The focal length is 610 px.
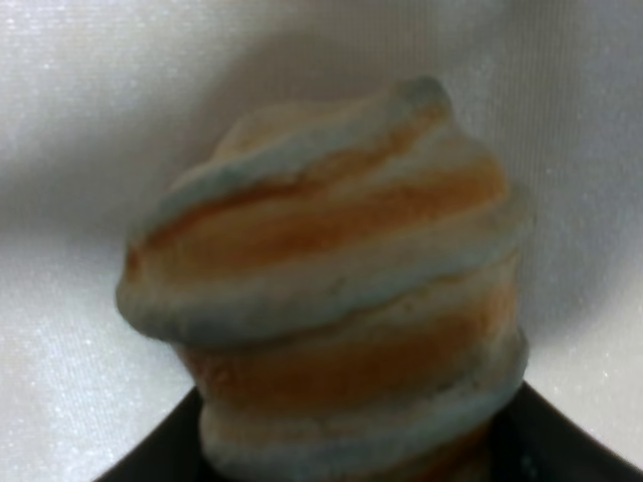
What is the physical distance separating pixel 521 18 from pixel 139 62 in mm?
62

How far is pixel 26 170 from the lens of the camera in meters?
0.11

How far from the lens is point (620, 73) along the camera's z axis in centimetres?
10.4

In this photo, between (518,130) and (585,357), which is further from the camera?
(585,357)

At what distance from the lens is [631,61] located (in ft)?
0.34

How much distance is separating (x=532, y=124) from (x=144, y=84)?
6.7cm

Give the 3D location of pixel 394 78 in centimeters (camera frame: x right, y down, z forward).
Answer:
(1.2, -2.7, 10.3)

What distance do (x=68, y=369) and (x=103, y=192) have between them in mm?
40

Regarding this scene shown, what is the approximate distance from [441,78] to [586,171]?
1.28 inches

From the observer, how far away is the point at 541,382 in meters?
0.13

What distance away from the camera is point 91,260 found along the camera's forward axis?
11.4 cm

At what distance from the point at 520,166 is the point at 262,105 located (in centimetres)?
4.7

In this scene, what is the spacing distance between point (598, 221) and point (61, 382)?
11.0 centimetres

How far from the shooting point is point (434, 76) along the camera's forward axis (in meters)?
0.10

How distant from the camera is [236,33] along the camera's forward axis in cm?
9.8

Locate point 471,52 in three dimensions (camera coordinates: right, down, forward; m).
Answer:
(0.025, -0.031, 0.102)

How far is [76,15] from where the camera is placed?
9.6 cm

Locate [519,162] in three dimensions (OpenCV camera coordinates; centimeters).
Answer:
(3.6, -1.4, 11.0)

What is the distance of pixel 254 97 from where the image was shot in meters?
0.10

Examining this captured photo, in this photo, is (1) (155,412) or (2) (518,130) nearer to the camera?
(2) (518,130)

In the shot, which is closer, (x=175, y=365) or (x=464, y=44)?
(x=464, y=44)
